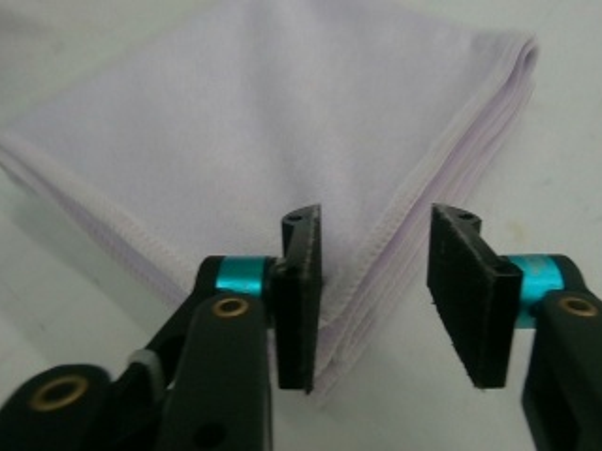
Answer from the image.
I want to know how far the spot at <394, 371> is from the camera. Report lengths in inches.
~5.4 inches

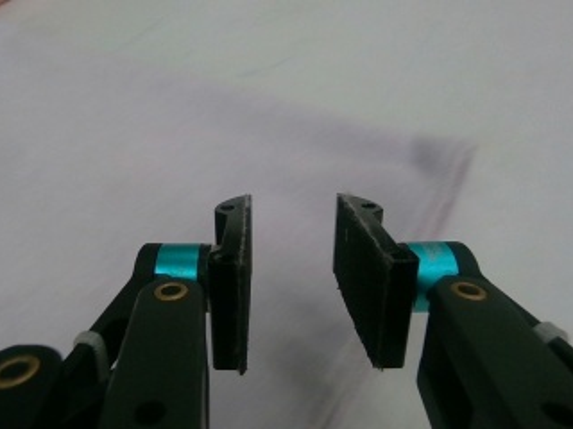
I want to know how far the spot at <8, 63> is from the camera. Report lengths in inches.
~11.9 inches

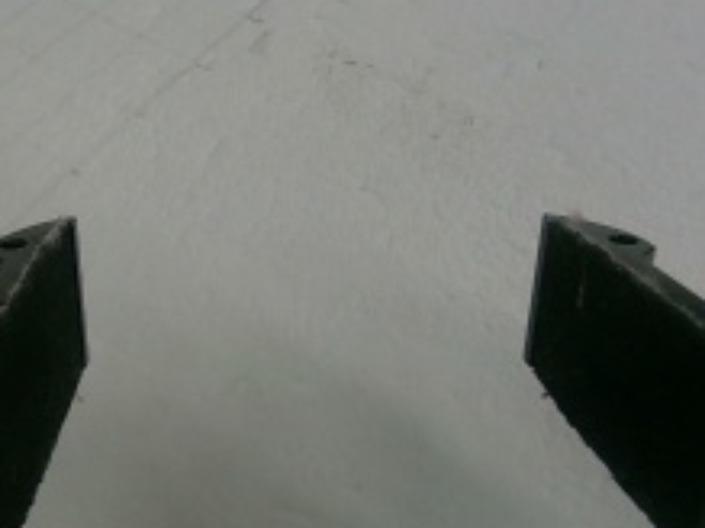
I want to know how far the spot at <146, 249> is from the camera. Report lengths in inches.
~6.0 inches

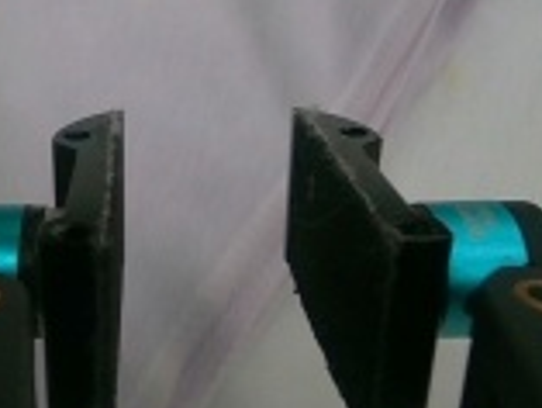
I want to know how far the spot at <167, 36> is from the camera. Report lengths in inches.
~7.5 inches

